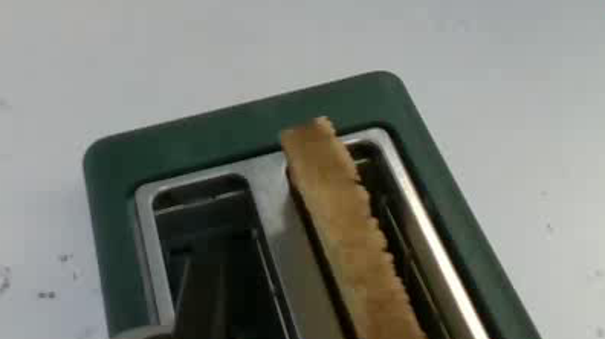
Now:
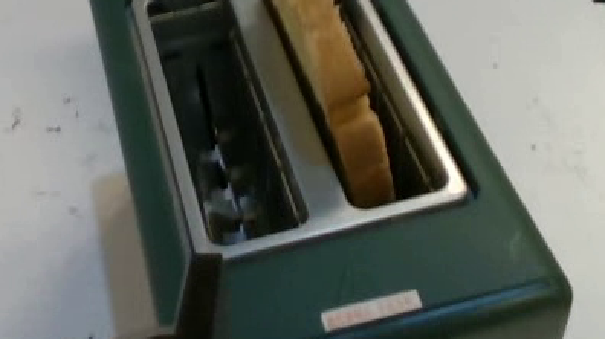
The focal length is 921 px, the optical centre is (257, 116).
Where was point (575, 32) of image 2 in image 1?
out of view
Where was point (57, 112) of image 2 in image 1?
[51, 272]
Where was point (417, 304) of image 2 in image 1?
out of view
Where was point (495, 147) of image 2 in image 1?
[554, 331]
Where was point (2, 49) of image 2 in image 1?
out of view
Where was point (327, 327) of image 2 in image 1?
out of view
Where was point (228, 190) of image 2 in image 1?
out of view
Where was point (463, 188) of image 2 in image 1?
out of view
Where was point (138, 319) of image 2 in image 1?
out of view
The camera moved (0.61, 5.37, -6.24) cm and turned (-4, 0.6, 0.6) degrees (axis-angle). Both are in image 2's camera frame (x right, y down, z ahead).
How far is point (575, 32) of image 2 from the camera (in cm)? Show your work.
Match in image 1: out of view, so can't triangulate
Depth ≈ 57.1 cm
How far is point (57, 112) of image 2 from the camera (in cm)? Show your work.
Match in image 1: (51, 272)
Lens distortion: small
Corrected for the turn = (51, 272) rotated by (4, -0.6, -0.6) degrees = (44, 209)
Parallax in y = 209 - 112 = 97 px
Pixels from centre = 209 - 116 = 93 px
Depth = (focal length * move down - pixels from centre * move ahead) / parallax = (921 * 5.37 - 93 * (-6.24)) / 97 = (4945.77 - (-580.32)) / 97 = 5526.09 / 97 = 57.0 cm
